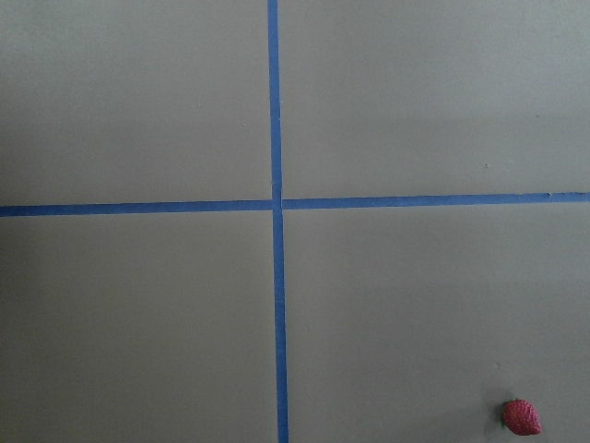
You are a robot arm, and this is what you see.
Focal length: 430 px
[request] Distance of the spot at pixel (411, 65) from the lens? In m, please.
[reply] approx. 0.425 m
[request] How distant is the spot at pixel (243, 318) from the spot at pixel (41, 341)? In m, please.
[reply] approx. 0.192 m
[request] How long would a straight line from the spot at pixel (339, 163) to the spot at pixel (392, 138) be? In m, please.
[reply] approx. 0.057 m
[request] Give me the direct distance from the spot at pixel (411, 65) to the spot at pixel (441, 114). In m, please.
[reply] approx. 0.057 m
